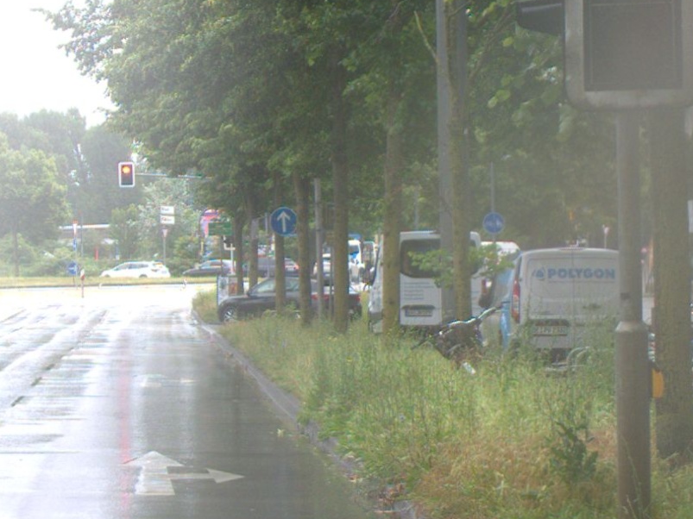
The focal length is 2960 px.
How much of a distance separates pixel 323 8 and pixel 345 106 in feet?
31.8

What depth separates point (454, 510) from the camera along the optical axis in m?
17.2

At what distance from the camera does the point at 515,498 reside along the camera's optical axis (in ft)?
54.3

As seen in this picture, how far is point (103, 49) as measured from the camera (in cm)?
4673

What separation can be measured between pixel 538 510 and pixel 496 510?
41 centimetres

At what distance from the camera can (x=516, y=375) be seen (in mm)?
25521

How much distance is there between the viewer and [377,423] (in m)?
23.2

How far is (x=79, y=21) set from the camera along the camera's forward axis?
46.7m

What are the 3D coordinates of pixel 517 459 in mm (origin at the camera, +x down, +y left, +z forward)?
(1145, -978, 17033)

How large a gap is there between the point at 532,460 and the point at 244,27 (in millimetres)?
22396

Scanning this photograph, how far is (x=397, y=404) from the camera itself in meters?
23.2

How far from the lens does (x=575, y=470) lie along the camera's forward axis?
16.8 metres

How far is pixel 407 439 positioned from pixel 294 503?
1637 inches

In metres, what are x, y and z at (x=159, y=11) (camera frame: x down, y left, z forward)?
(-3.89, 2.94, 46.58)

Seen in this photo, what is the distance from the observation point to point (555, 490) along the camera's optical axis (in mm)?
16337

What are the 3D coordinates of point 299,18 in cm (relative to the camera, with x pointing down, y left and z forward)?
(-314, 61, 3881)
